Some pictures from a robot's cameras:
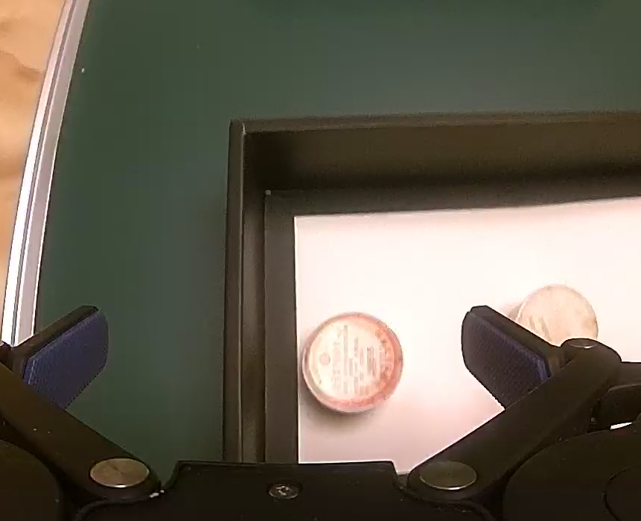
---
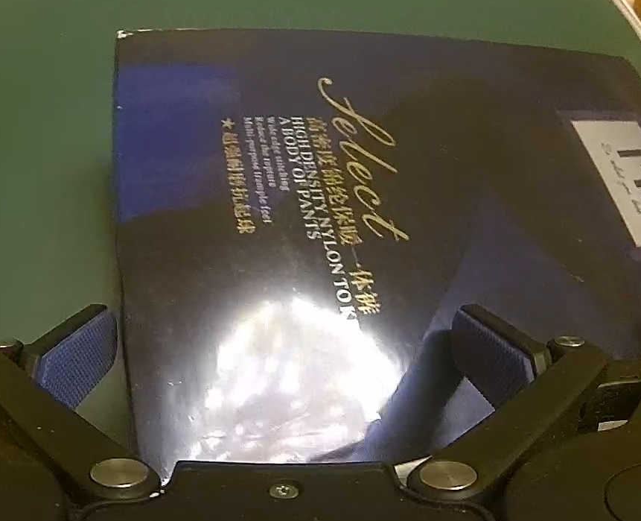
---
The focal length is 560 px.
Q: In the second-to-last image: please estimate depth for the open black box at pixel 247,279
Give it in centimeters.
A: 20.7 centimetres
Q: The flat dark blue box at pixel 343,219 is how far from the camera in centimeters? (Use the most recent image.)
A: 16.2 centimetres
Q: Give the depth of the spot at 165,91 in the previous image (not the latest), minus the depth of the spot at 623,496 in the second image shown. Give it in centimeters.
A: 22.7 centimetres
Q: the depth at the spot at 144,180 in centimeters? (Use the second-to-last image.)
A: 26.8 centimetres
